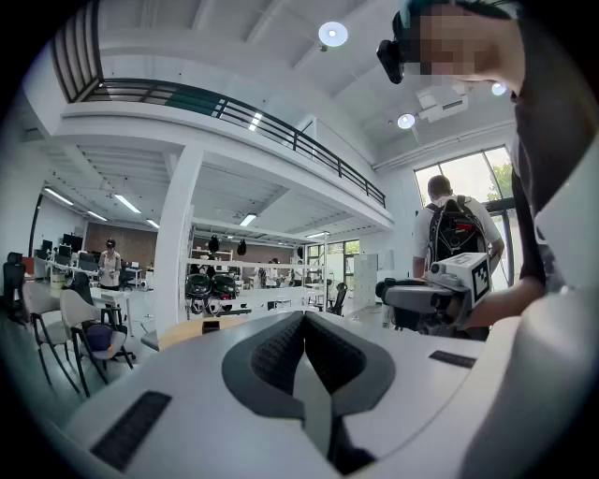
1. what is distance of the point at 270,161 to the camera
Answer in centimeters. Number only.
181.5
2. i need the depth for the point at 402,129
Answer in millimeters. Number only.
3362
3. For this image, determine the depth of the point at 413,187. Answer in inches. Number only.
145.3
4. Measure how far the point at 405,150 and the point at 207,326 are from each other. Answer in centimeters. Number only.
609.3
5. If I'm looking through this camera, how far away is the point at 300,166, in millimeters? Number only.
2088
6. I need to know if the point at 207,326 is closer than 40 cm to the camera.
no
